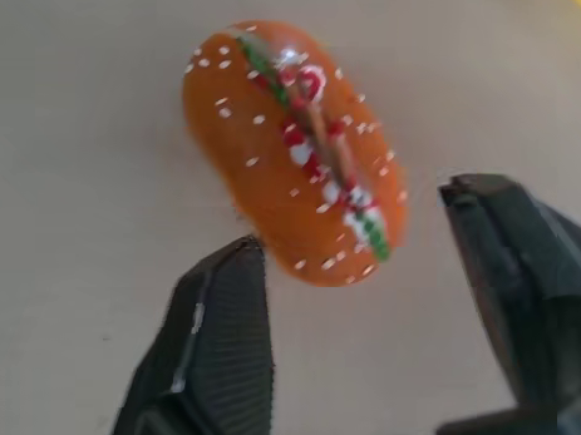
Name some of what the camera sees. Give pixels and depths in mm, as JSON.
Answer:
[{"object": "speckled snack", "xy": [290, 151], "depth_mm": 122}]

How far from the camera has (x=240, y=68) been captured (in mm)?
126

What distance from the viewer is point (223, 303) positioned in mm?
83

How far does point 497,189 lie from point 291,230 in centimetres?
6.2

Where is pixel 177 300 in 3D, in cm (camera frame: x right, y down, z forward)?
(-1.8, 1.3, 8.2)

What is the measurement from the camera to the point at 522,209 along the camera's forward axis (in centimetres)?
7.1

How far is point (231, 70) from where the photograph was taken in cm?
12.7

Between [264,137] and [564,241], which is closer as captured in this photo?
[564,241]

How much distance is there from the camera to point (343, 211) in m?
0.125

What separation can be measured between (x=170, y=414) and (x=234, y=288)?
0.094 feet

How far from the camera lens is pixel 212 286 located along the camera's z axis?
8.2 cm

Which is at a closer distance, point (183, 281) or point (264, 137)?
point (183, 281)

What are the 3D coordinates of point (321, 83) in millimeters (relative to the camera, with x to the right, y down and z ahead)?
(8, -35, 128)

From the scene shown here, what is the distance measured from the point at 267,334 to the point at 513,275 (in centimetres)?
5.2

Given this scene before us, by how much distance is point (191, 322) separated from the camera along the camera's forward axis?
0.244ft

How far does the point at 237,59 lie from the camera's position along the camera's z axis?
0.126 m

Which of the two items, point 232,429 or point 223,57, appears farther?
point 223,57

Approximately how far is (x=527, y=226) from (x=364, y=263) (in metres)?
0.075
